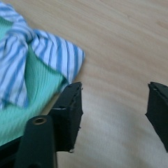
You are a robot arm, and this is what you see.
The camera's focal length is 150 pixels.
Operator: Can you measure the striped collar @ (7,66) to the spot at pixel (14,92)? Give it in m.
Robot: 0.022 m
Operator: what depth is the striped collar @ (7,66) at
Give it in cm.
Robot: 13.0 cm
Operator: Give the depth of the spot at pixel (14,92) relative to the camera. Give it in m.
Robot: 0.125 m
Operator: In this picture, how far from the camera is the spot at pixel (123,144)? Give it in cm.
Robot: 11.5 cm
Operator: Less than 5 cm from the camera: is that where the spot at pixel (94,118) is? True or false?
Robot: false
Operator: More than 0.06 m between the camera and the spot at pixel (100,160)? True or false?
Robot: true
